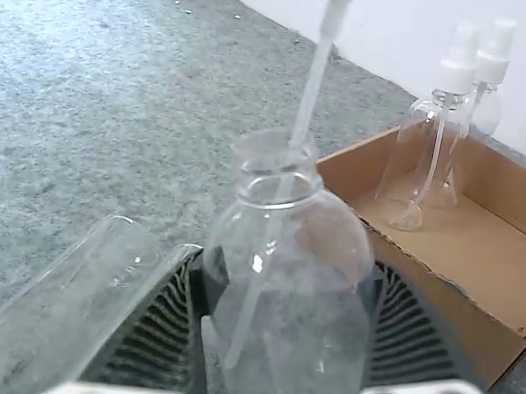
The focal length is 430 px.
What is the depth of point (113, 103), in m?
0.398
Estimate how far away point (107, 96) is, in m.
0.407
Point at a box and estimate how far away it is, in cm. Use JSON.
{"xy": [500, 260], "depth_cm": 33.0}
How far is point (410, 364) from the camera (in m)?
0.084
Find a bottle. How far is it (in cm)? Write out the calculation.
Location: (305, 344)
Edge pixels: (204, 266), (373, 266)
Size in pixels = 373 - 204 = 169 px
True size ~ 4.2 cm
Depth = focal length * true size / size in pixels = 430 * 4.2 / 169 = 10.7 cm
